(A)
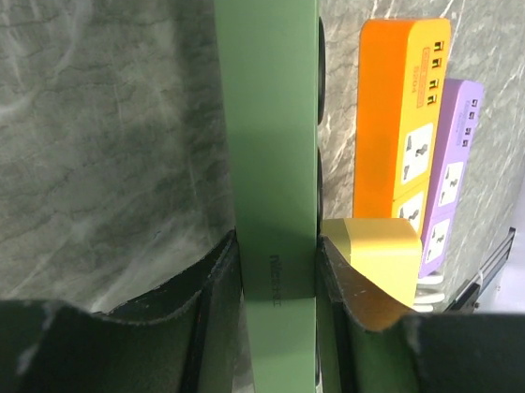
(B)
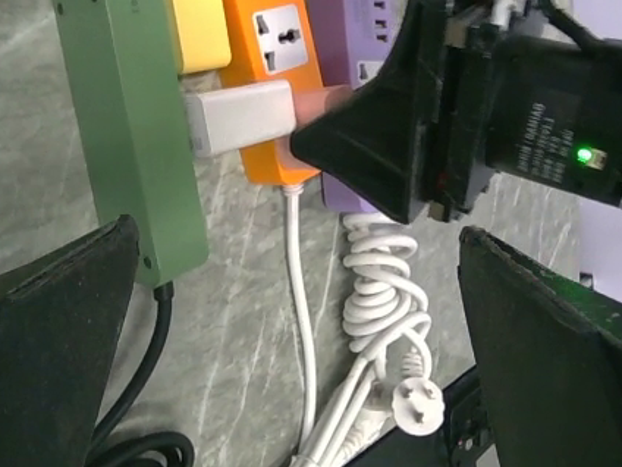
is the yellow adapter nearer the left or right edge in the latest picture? left
